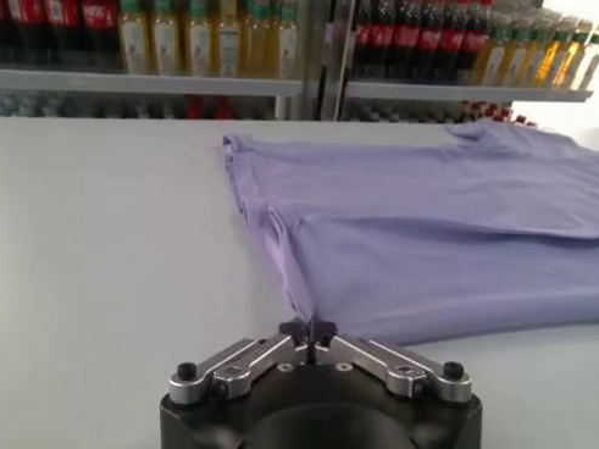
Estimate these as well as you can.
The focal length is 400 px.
Prompt: distance camera the shirt at <465, 233>
In centimetres, please. Return JSON.
Response: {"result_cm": 35.7}

Prompt: In terms of distance to the camera, which is greater: the spot at pixel <545, 61> or the spot at pixel <10, 229>? Return JSON.
Response: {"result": "spot at pixel <545, 61>"}

Prompt: Which object has the greater depth, the spot at pixel <432, 266> or the spot at pixel <544, 371>? Return JSON.
Response: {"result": "spot at pixel <432, 266>"}

